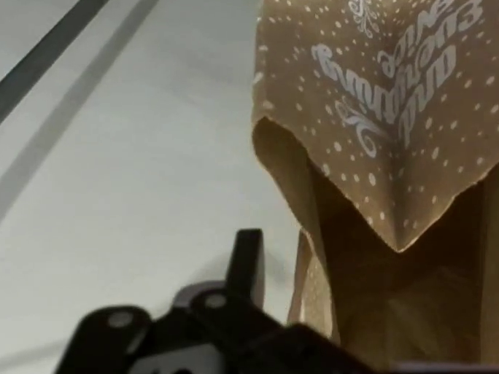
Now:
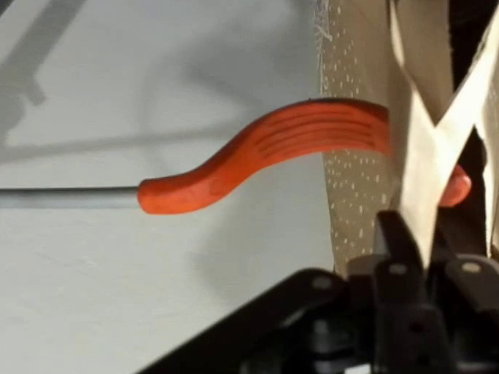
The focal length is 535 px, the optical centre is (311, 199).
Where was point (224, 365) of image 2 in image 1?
on the gripper
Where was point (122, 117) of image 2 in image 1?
[39, 322]
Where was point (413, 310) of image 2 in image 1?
on the gripper
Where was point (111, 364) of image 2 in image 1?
out of view
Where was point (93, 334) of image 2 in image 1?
out of view
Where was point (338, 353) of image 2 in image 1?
on the gripper
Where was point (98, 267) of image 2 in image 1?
out of view
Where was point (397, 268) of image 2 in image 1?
on the gripper
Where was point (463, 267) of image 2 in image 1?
on the gripper
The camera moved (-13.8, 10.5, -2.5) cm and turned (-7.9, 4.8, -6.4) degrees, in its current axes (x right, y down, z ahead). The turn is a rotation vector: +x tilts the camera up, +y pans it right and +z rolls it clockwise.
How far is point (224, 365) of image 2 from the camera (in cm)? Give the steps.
Match in image 1: it moves with the camera, so can't triangulate
Depth ≈ 9.5 cm
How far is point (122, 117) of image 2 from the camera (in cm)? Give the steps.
Match in image 1: (39, 322)
Lens distortion: small
Without the rotation = (39, 322) rotated by (7.9, -4.8, 6.4) degrees = (-23, 216)
Parallax in x = -23 - 122 = -145 px
Pixels from centre = -23 - 311 = -334 px
Depth = (focal length × move right - pixels from centre × move ahead) / parallax = (535 × (-13.8) - (-334) × (-2.5)) / (-145) = (-7383 - 835) / (-145) = -8218 / (-145) = 56.7 cm
